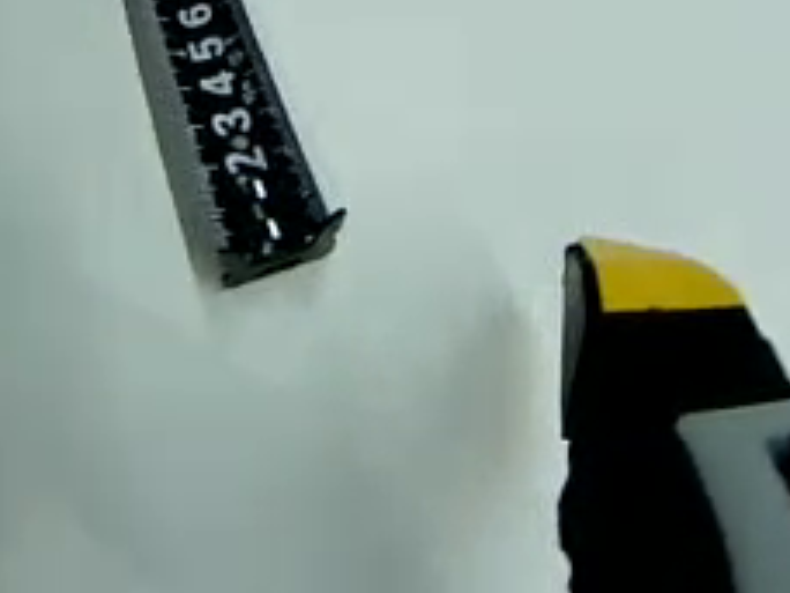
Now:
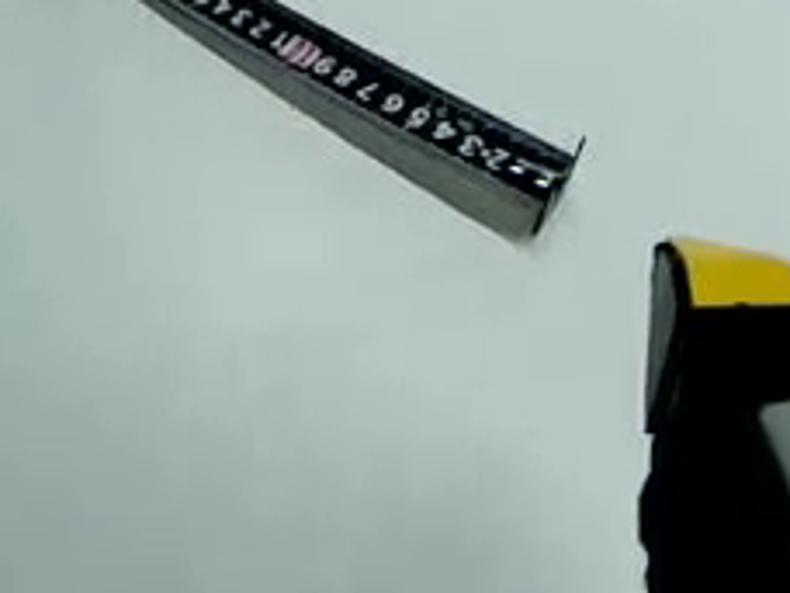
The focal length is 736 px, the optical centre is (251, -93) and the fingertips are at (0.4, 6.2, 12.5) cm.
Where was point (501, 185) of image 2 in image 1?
[217, 197]
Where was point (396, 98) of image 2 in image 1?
[203, 11]
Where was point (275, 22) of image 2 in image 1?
out of view
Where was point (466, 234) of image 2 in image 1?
[169, 236]
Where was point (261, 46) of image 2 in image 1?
out of view
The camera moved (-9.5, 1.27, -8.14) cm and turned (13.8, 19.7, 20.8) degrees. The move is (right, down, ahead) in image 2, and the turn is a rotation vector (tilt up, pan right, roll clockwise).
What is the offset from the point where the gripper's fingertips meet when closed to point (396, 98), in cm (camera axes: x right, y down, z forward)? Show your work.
In image 1: (203, 11)
Lens distortion: small
Corrected for the turn = (203, 11) rotated by (-13.8, -19.7, -20.8) degrees = (7, 279)
Disparity in x = 7 - 396 = -389 px
Pixels from centre = 7 - 251 = -244 px
Depth = (focal length * move right - pixels from centre * move ahead) / disparity = (736 * (-9.5) - (-244) * (-8.14)) / (-389) = (-6992 - 1986.16) / (-389) = -8978.16 / (-389) = 23.1 cm
Right of the camera ≈ 4.7 cm
Down from the camera ≈ 6.2 cm
Offset = (right, down, depth) - fingertips = (4.7, 6.2, 23.1) - (0.4, 6.2, 12.5) = (4.3, 0.0, 10.6) cm
Between the fingers? no
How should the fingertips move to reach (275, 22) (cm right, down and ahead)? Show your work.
In image 1: out of view, so can't triangulate
Estimated depth ≈ 26.3 cm
Right of the camera = (x - centre x) * depth / focal length = (275 - 251) * 26.3 / 736 = 0.9 cm
Down from the camera = (y - centre y) * depth / focal length = (22 - (-93)) * 26.3 / 736 = 4.1 cm
Offset = (right, down, depth) - fingertips = (0.9, 4.1, 26.3) - (0.4, 6.2, 12.5) = (0.5, -2.1, 13.8) cm
Between the fingers? no
